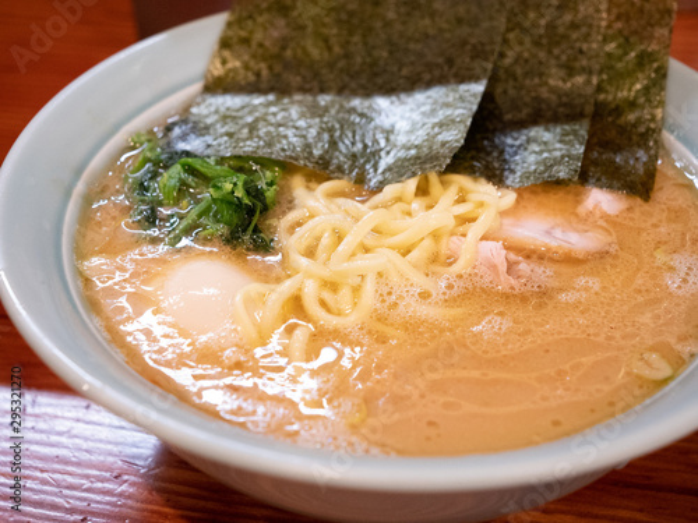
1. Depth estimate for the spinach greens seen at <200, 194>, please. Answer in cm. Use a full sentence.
The spinach greens seen at <200, 194> sits 32.8cm from the camera.
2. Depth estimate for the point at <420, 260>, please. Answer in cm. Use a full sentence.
The point at <420, 260> sits 30.4cm from the camera.
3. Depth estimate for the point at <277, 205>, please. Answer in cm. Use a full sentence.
The point at <277, 205> sits 32.8cm from the camera.
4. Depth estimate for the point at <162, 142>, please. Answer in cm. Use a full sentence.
The point at <162, 142> sits 34.3cm from the camera.
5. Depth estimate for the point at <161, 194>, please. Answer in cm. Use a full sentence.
The point at <161, 194> sits 32.6cm from the camera.
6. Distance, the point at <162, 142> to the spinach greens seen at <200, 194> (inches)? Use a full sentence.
The estimated distance from the spinach greens seen at <200, 194> to the point at <162, 142> is 1.1in.
